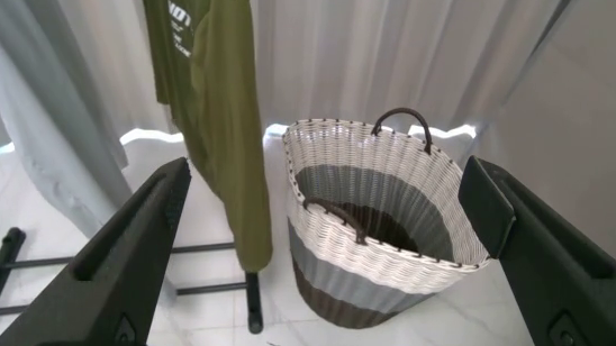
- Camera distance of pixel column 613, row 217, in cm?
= 97.7
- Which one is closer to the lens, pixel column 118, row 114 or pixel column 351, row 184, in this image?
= pixel column 351, row 184
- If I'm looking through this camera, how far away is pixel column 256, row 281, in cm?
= 107.1
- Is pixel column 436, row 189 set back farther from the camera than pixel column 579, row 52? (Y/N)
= N
